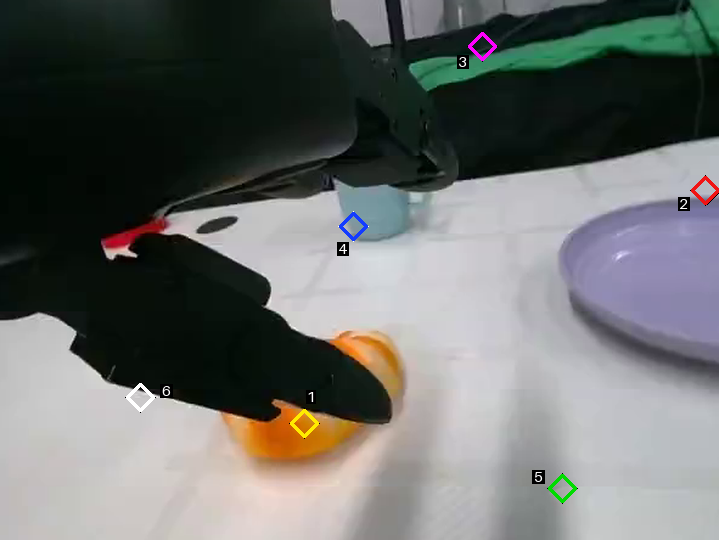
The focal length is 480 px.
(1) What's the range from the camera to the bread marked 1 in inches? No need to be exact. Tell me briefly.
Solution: From the viewpoint of this photo, the bread marked 1 is 9 inches away.
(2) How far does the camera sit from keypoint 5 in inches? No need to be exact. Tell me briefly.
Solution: Keypoint 5 appears at a camera distance of 8 inches.
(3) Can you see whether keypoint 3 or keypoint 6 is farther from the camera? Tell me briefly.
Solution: Seen from the camera, of keypoint 3 and keypoint 6 the further one is keypoint 3.
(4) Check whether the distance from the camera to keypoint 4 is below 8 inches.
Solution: No.
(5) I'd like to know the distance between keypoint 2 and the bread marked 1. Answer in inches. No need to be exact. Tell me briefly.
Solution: From keypoint 2 to the bread marked 1 it is 17 inches.
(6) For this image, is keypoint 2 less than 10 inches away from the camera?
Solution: No.
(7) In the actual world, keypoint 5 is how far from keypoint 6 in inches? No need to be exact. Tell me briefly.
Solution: The distance of keypoint 5 from keypoint 6 is about 10 inches.
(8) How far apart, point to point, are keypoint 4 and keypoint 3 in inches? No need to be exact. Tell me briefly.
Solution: Straight-line distance, keypoint 4 to keypoint 3: 26 inches.
